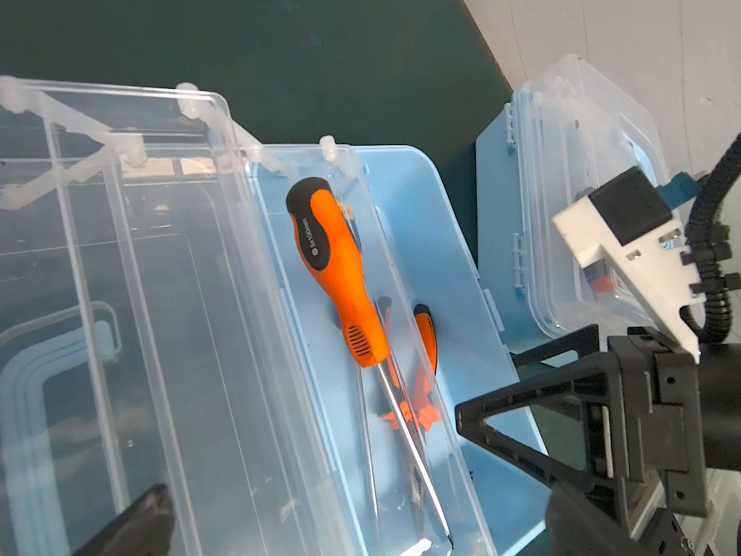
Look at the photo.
[request] How much more must the gripper move forward for its fingers to be level with the screwdriver at (328, 246)? Round it. Say it as you would aloud.
[reply] Thirteen centimetres.
[request] Relative to my fingertips, how far to the side is the screwdriver at (328, 246)? Round it. Say it as you would aloud.
[reply] Two centimetres to the left.
[request] Tell me the up/down offset of the screwdriver at (328, 246) relative to the end effector's line of sight in the wrist image. Round it. Say it as you would aloud.
[reply] Two centimetres up.
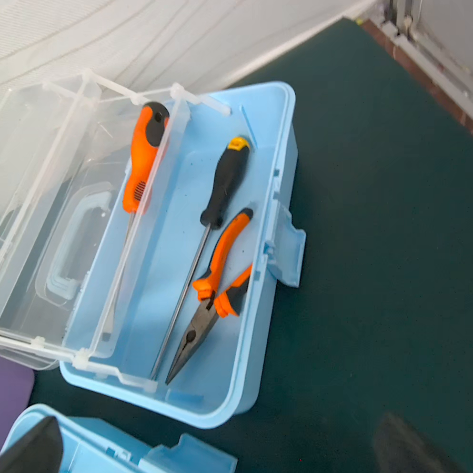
[request] How much more must the gripper move forward for its fingers to be level with the blue latch at (283, 246)? Round it. Say it as you would aloud.
[reply] Eighteen centimetres.
[request] Relative to my fingertips, how far to the side is the screwdriver at (232, 161)? Round it. Say it as you would aloud.
[reply] Two centimetres to the right.
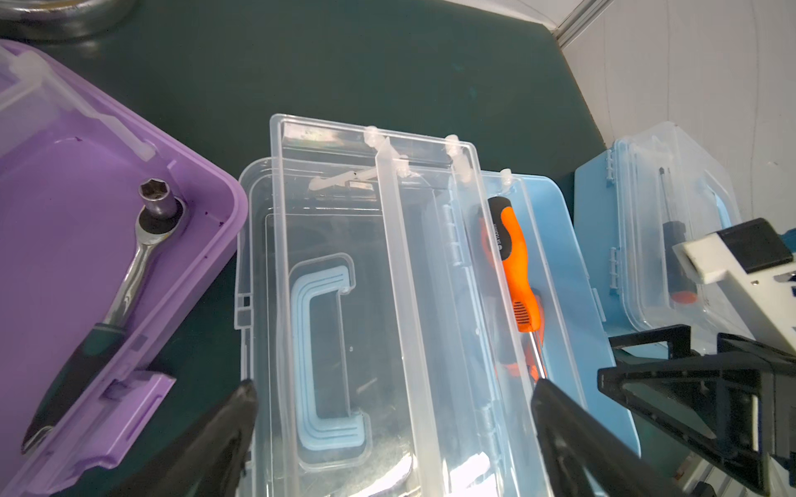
[request] How much more must the gripper move forward for its fingers to be level with the purple toolbox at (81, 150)? Round it. Say it as you would aloud.
[reply] Fifteen centimetres.
[request] Relative to my fingertips, how far to the side is the purple toolbox? Round it. Say it as you would aloud.
[reply] Twenty-three centimetres to the left.
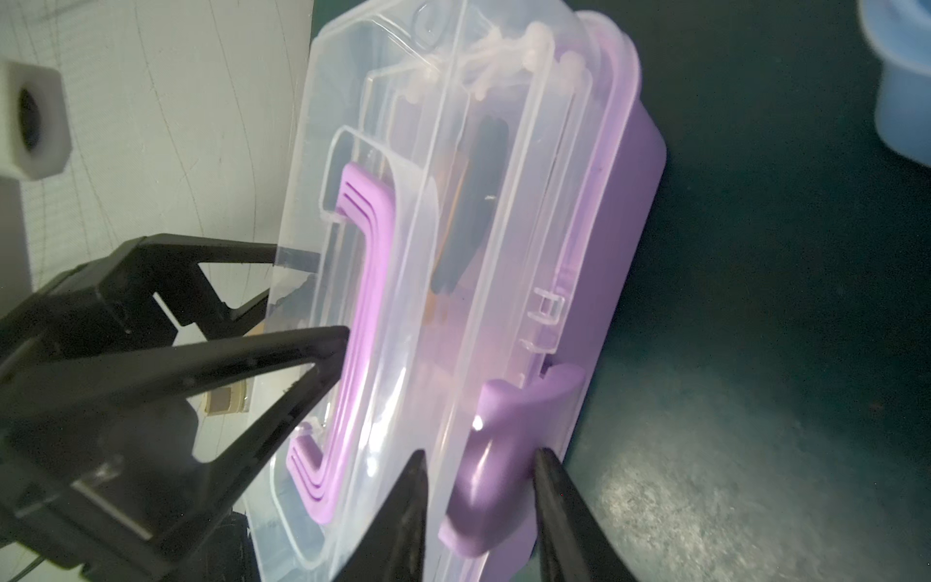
[request] How much more must the gripper move forward for its fingers to be level with the purple latch at (366, 199)? Round it. Say it as you would aloud.
[reply] Five centimetres.
[request] Relative to my fingertips, how far to the side is the purple latch at (366, 199)? Round it. Say it as you would aloud.
[reply] Four centimetres to the left.
